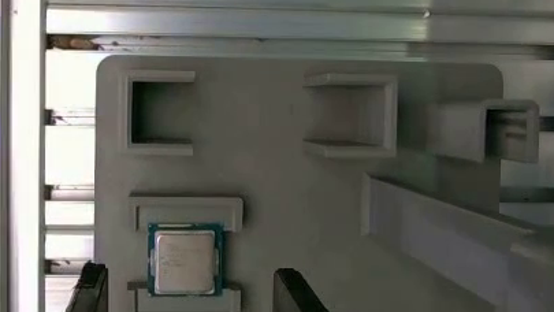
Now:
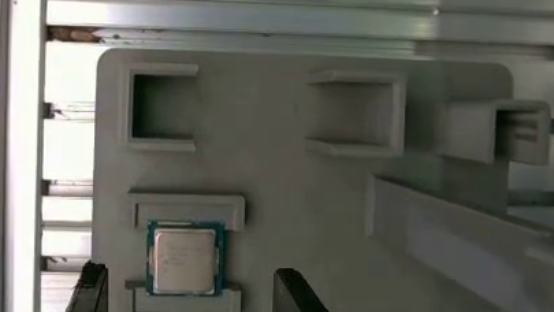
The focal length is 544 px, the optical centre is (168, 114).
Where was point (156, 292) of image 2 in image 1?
[158, 292]
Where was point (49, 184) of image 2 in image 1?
[52, 188]
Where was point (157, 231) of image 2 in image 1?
[158, 234]
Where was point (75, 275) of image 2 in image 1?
[77, 276]
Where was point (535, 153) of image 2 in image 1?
[525, 152]
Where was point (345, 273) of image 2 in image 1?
[342, 271]
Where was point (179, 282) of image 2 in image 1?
[180, 283]
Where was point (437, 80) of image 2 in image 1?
[429, 81]
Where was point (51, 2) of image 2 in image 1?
[50, 11]
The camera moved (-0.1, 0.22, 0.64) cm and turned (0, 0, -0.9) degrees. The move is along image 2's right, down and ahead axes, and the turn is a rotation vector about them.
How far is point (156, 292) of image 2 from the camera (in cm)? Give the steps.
In image 1: (158, 292)
Lens distortion: small
Without the rotation = (158, 292) rotated by (0, 0, 0.9) degrees = (155, 292)
Disparity in x = 155 − 156 = -1 px, too small to triangulate
Depth by eye ≈ 26.6 cm
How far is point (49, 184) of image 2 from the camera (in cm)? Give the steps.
In image 1: (52, 188)
Lens distortion: small
Without the rotation = (52, 188) rotated by (0, 0, 0.9) degrees = (51, 186)
Disparity in x = 51 − 49 = 2 px, too small to triangulate
Depth by eye ≈ 28.4 cm
